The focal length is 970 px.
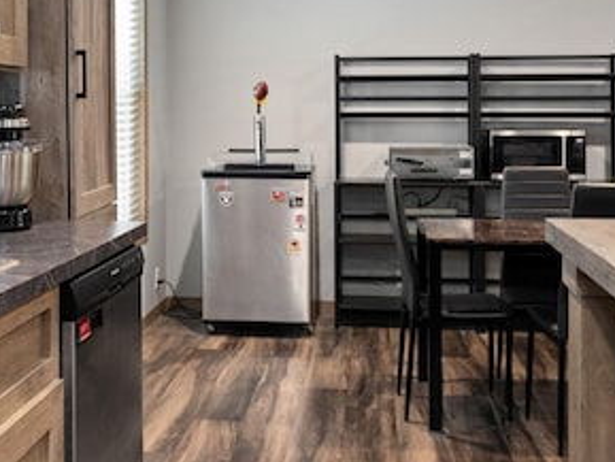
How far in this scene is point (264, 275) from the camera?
209 inches

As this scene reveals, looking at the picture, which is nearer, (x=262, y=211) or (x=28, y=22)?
(x=28, y=22)

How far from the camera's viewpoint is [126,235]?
95.9 inches

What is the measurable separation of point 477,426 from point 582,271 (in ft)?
5.91

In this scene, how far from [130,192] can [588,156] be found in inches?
109

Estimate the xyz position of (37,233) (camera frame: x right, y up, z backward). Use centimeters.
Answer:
(-70, -1, -247)

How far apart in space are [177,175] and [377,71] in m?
1.40

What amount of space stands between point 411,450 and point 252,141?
9.38ft

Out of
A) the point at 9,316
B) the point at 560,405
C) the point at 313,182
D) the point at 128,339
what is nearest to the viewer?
the point at 9,316

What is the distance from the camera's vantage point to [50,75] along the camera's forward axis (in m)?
2.79

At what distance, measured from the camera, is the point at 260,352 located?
16.5ft

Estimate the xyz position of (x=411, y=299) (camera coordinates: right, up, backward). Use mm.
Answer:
(406, -265, -3880)

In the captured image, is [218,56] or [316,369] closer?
[316,369]

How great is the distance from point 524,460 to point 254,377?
145 cm

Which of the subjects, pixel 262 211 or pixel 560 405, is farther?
pixel 262 211

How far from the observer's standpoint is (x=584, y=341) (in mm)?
2312

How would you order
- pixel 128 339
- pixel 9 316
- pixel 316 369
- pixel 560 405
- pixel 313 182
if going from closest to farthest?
pixel 9 316 → pixel 128 339 → pixel 560 405 → pixel 316 369 → pixel 313 182

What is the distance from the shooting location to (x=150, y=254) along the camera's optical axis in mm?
5650

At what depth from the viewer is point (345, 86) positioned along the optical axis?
19.6 feet

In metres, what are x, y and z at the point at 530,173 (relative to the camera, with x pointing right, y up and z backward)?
(1.05, 0.27, -4.64)

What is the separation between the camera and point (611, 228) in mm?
2327

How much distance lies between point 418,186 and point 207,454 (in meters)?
2.58

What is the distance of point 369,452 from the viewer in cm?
354
